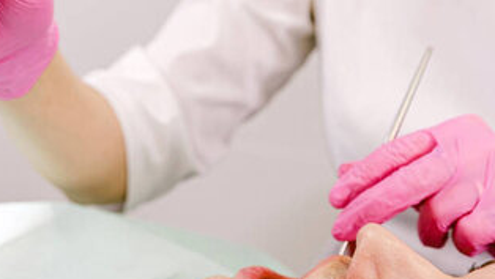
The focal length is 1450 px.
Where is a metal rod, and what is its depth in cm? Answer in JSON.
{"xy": [402, 111], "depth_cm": 75.4}
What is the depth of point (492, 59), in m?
0.886
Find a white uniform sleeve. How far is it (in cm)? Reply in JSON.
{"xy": [218, 48], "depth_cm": 95.9}
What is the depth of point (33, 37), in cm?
79.3
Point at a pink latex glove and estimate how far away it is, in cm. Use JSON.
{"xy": [459, 197], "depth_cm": 75.3}
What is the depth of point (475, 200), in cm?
75.4
